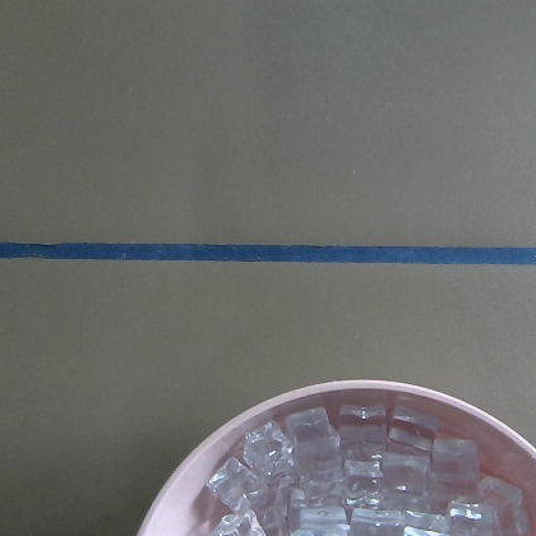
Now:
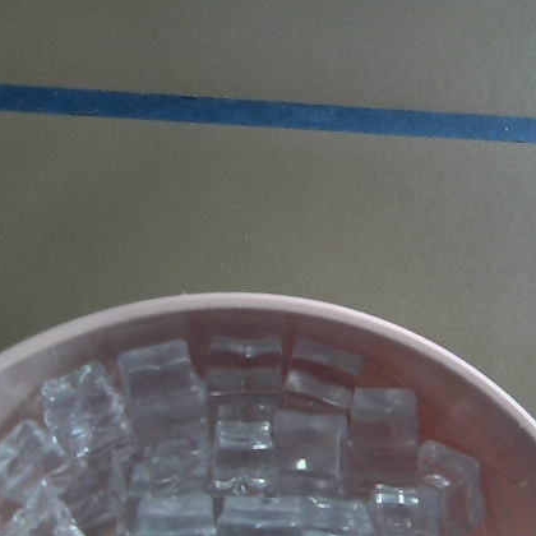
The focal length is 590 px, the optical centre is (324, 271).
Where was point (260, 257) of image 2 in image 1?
[367, 350]
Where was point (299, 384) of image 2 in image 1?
[397, 436]
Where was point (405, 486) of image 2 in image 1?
[470, 503]
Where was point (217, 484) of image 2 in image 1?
[347, 501]
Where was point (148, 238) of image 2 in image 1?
[293, 339]
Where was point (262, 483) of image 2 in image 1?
[376, 502]
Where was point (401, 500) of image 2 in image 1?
[468, 514]
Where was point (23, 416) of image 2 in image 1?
[230, 455]
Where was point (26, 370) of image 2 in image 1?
[245, 424]
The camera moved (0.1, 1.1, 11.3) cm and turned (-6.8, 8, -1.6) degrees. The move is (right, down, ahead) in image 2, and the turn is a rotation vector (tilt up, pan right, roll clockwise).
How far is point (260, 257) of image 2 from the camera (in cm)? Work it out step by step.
Match in image 1: (367, 350)
Lens distortion: small
Without the rotation = (367, 350) rotated by (6.8, -8, 1.6) degrees = (283, 279)
Disparity in x = 283 - 260 = 23 px
Pixels from centre = 283 - 324 = -41 px
Depth = (focal length * move right - pixels from centre * move ahead) / disparity = (590 * 0.1 - (-41) * 11.3) / 23 = (59 - (-463.3)) / 23 = 522.3 / 23 = 22.7 cm
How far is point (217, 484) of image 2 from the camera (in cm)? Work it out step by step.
Match in image 1: (347, 501)
Lens distortion: small
Without the rotation = (347, 501) rotated by (6.8, -8, 1.6) degrees = (260, 424)
Disparity in y = 424 - 484 = -60 px
Pixels from centre = 424 - 271 = 153 px
Depth = (focal length * move down - pixels from centre * move ahead) / disparity = (590 * 1.1 - 153 * 11.3) / (-60) = (649 - 1728.9) / (-60) = -1079.9 / (-60) = 18.0 cm
